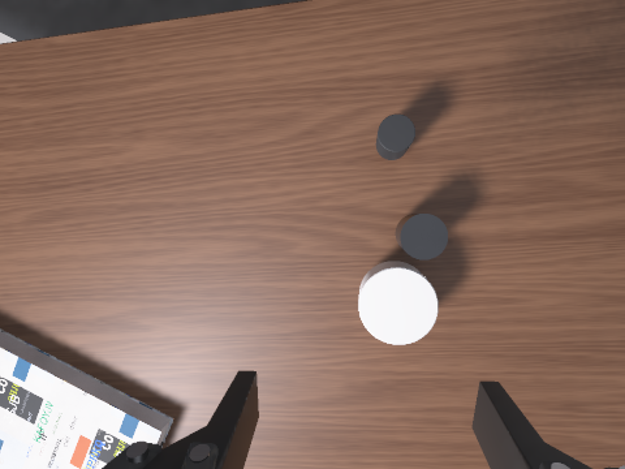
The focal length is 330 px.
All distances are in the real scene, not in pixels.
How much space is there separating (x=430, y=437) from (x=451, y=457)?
2.3 centimetres

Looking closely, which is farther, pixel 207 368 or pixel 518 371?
pixel 207 368

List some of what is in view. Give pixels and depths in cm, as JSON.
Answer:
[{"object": "book", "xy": [26, 409], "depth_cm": 29.7}, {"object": "cylinder", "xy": [397, 302], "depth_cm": 22.7}]

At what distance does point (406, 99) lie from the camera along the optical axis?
249mm

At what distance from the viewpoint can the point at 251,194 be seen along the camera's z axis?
272 millimetres

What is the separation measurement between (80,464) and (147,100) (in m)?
0.312

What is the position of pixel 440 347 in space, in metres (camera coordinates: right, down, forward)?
(0.101, 0.088, 0.256)

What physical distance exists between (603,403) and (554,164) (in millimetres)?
182

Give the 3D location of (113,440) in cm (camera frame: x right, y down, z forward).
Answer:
(-16.5, 17.2, 28.6)

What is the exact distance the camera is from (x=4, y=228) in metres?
0.310

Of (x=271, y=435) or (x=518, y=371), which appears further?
(x=271, y=435)

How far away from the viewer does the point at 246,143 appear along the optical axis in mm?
270

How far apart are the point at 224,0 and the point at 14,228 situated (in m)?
0.600

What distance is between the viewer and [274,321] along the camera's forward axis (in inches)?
10.88

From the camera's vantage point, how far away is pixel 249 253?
27.6 cm

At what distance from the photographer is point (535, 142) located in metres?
0.236

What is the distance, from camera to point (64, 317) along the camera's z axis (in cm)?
30.7
